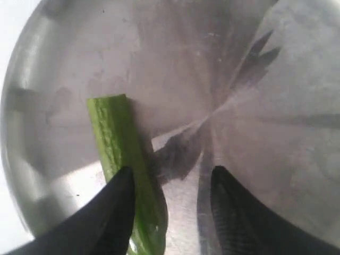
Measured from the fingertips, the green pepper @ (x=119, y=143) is 4.4 cm away.
